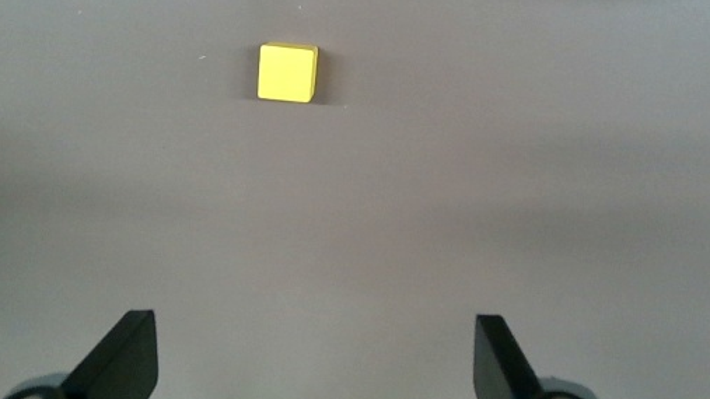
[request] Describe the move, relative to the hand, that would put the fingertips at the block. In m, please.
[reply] left: 0.051 meters / up: 0.074 meters / forward: 0.350 meters
